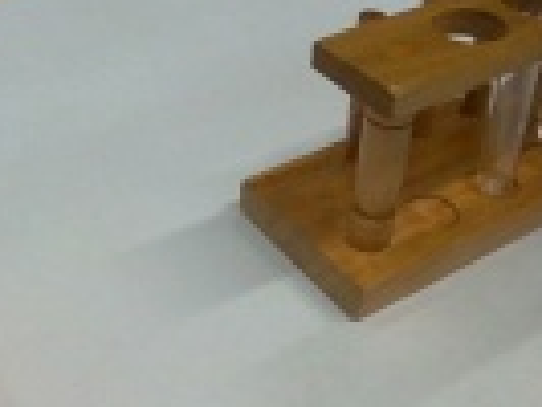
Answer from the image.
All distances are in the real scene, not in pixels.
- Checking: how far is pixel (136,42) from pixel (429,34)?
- roughly 7.8 in
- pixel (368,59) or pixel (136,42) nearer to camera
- pixel (368,59)
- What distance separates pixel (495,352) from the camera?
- roughly 11.0 in
